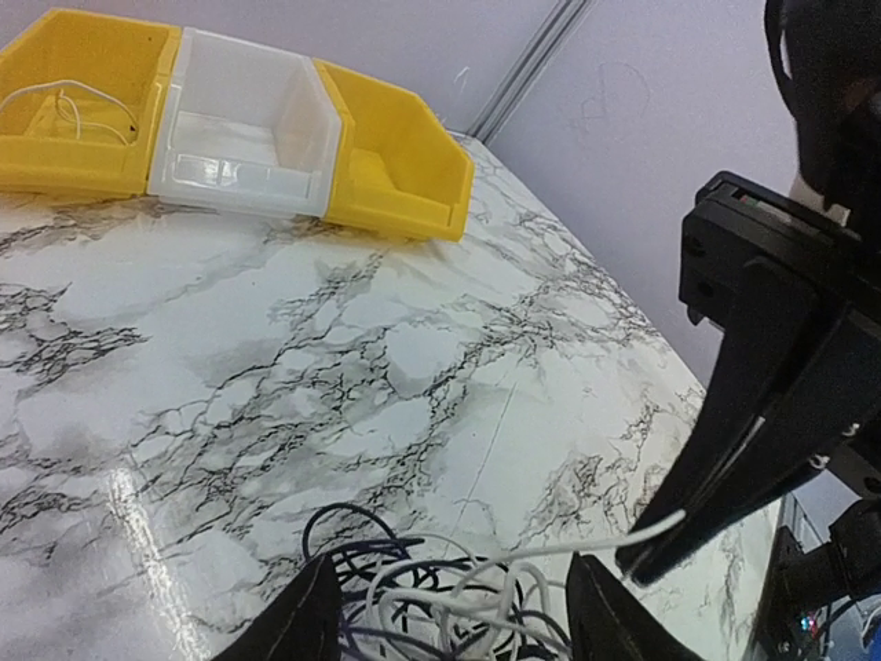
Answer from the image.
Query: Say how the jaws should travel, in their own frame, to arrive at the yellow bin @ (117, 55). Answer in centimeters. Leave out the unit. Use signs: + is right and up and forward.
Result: [-27.2, 18.7, 27.1]
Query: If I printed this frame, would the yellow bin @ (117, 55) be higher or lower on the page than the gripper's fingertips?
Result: Higher
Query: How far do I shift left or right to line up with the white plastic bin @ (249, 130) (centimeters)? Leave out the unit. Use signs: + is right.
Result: -18.4
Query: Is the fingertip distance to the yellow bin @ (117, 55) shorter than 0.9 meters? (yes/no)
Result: Yes
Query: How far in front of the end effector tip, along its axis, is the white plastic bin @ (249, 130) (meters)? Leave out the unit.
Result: 0.352
